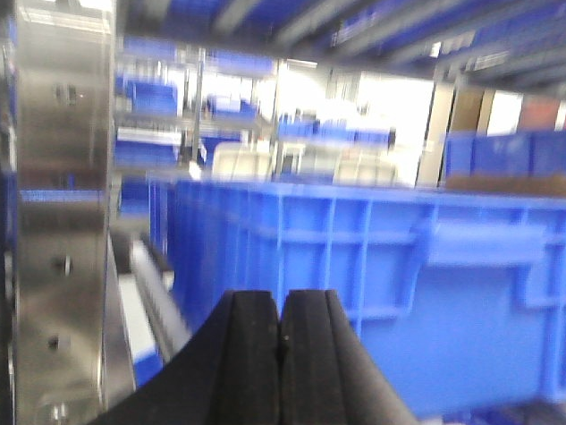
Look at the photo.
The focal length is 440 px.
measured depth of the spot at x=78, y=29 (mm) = 243
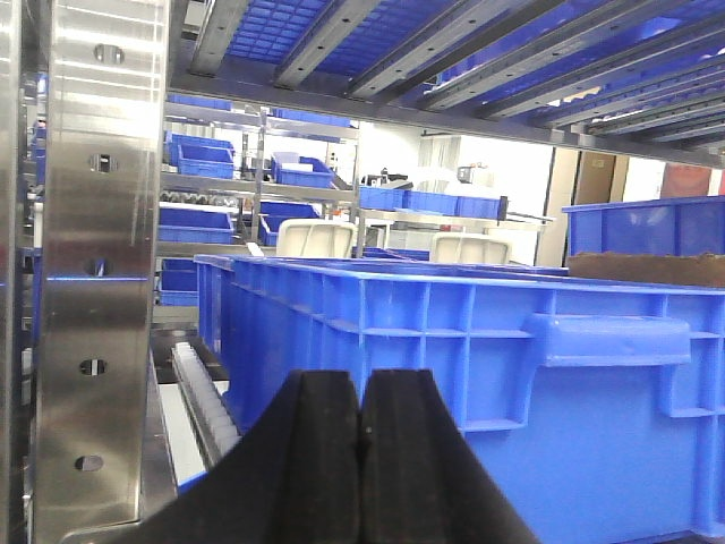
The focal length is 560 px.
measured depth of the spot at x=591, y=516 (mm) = 338
